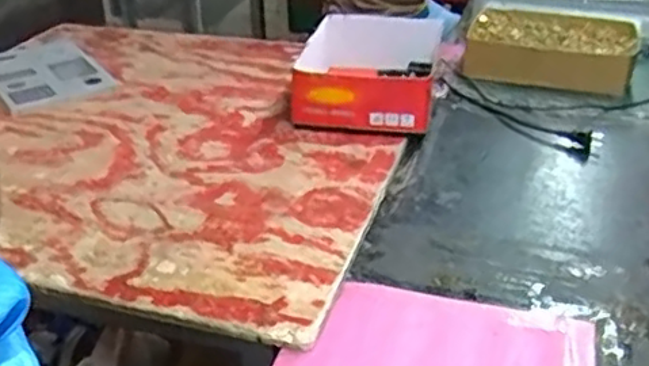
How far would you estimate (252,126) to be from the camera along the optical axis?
116.4 centimetres

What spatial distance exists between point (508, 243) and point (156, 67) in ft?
2.623

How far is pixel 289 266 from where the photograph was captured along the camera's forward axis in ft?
2.708

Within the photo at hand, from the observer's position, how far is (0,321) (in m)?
0.331

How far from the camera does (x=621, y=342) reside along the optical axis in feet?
2.418

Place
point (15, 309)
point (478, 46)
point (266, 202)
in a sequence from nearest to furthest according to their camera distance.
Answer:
point (15, 309) < point (266, 202) < point (478, 46)

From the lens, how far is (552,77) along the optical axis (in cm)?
132.4

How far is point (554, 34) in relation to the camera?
4.434ft

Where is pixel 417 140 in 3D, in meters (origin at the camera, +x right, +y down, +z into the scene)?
(0.134, -0.061, 1.103)

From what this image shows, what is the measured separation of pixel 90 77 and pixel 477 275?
31.75 inches

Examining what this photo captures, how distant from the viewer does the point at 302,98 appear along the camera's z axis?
111.3 centimetres

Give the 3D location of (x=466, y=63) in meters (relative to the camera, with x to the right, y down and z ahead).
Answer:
(0.260, -0.219, 1.410)

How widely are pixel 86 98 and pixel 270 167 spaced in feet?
1.363

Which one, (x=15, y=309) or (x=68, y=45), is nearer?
(x=15, y=309)

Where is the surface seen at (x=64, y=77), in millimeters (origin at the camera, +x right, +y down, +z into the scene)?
(-460, -186, 1330)

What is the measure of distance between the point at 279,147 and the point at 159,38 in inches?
23.53

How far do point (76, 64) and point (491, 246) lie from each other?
879mm

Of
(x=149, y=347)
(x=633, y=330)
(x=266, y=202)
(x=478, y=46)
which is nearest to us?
(x=633, y=330)

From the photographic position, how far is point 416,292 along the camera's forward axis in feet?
2.632

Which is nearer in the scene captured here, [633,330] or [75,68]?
[633,330]

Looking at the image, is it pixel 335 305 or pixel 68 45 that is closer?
pixel 335 305

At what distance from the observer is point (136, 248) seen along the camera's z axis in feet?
2.836

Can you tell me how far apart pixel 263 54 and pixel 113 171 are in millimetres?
510
